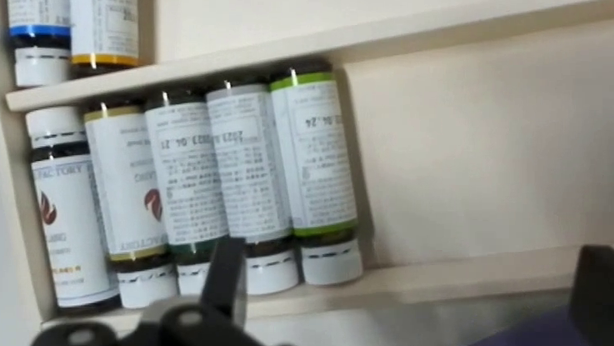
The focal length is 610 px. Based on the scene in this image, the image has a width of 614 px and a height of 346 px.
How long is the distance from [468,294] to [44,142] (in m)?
0.17

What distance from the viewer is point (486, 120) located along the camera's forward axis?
228 millimetres

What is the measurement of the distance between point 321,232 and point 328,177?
0.065 feet

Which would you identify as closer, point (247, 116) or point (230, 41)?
point (247, 116)

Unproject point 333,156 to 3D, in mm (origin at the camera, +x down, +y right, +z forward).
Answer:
(-6, 9, 218)

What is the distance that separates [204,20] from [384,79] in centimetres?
7.4

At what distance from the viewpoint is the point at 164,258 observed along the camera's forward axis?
0.762 ft

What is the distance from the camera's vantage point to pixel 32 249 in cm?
23.0

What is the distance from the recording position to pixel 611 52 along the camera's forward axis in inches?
8.68

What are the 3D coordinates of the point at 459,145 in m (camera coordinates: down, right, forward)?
(-0.010, 0.057, 0.230)

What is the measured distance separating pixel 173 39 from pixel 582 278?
0.17 m

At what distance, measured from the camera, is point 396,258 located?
0.24m

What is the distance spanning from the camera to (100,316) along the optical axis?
0.23 m

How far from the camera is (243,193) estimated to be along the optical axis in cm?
22.0

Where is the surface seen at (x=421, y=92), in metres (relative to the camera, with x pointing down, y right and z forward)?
(-0.030, 0.043, 0.231)

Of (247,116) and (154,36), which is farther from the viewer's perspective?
(154,36)

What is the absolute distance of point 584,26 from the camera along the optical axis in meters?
0.22

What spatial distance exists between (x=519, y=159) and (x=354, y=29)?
78 mm

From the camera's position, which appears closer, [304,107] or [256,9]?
[304,107]

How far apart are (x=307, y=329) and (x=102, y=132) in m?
0.11

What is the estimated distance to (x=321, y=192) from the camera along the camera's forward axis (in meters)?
0.22
